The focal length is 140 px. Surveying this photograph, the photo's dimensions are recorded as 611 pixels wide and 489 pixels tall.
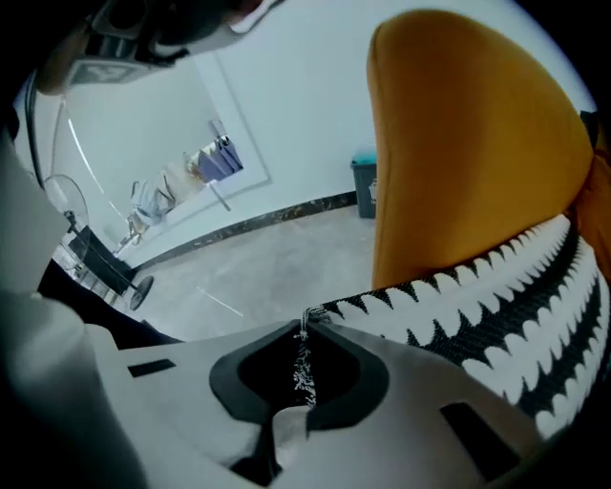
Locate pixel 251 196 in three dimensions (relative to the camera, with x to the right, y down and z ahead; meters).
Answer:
(-0.328, -0.281, 0.811)

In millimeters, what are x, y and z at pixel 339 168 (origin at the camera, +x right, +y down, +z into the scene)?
(180, -408, 728)

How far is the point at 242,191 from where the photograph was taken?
0.791 m

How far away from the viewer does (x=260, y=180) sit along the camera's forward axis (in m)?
0.763

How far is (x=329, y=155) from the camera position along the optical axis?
0.686 m

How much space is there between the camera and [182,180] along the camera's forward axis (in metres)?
0.735

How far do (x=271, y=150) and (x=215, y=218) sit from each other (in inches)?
22.66

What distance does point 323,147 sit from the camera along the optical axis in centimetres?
66.4

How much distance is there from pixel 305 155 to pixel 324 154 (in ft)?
0.328

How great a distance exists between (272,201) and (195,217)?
0.583m

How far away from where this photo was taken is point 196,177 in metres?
0.734

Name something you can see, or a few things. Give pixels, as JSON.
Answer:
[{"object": "fabric", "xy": [496, 296]}]

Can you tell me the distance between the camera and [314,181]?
774mm

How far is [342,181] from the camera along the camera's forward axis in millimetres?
771
